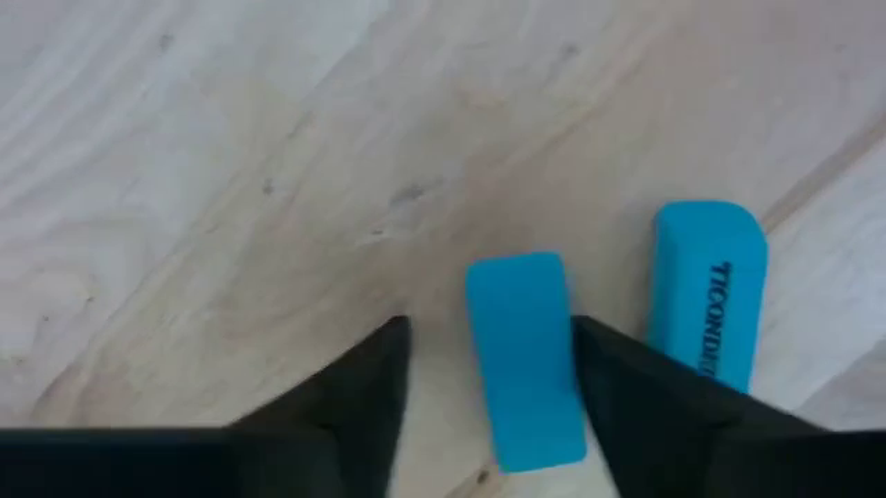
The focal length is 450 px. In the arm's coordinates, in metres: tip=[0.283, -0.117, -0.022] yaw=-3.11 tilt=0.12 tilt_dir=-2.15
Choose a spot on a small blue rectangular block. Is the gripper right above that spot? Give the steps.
Small blue rectangular block: pixel (518, 296)
Spot straight below the gripper: (487, 331)
Offset right in the picture ≈ 0.002 m
Offset up in the picture ≈ 0.015 m
Picture right, in the arm's axes = (cos(yaw), sin(yaw)) = (cos(-3.11), sin(-3.11)) = (-1.000, -0.032)
Picture up, in the arm's axes = (-sin(yaw), cos(yaw)) = (0.032, -1.000)
Move = offset right × picture right + offset up × picture up = 0.002 × (-1.000, -0.032) + 0.015 × (0.032, -1.000) = (-0.002, -0.015) m
Target = tip + move = (0.283, -0.117) + (-0.002, -0.015) = (0.281, -0.132) m
Length of the move = √((-0.002)² + (-0.015)²) = 0.015 m
Lined up (within 0.02 m)? 0.015 < 0.02, so yes
